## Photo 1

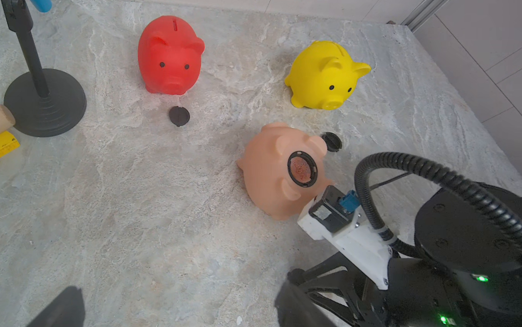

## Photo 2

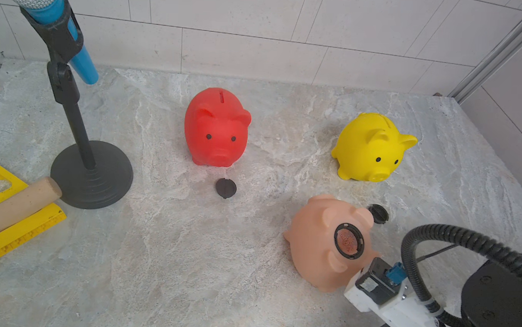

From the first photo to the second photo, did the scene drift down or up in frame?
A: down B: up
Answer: A
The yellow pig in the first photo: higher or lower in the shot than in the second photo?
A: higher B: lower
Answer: A
